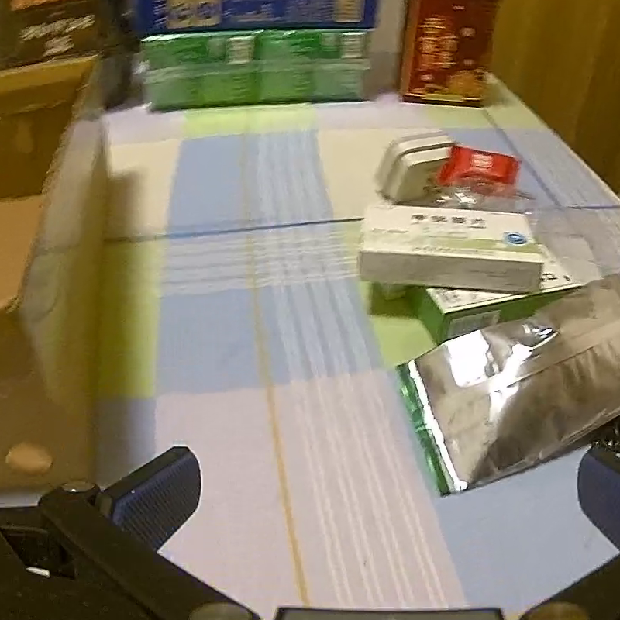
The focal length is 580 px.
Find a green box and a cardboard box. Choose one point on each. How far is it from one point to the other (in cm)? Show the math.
Green box: pixel (450, 314), depth ≈ 38.1 cm
Cardboard box: pixel (485, 251), depth ≈ 38.5 cm
Difference across the image ≈ 4.9 cm
Depth difference = 38.5 - 38.1 = 0.4 cm
Total distance = sqrt(difference across the image^2 + depth difference^2) = sqrt(4.9^2 + 0.4^2) = 4.9 cm
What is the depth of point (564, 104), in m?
1.05
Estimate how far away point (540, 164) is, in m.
0.63
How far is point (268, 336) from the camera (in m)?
0.39
